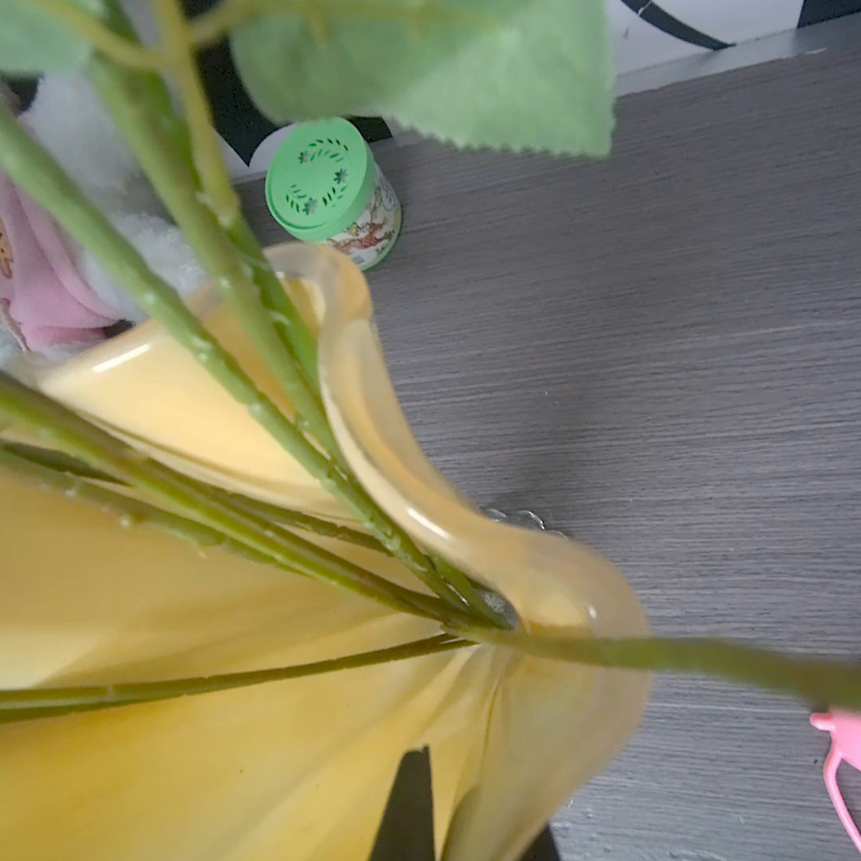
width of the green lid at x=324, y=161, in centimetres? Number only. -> 6.7
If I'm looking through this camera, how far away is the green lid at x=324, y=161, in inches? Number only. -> 12.6
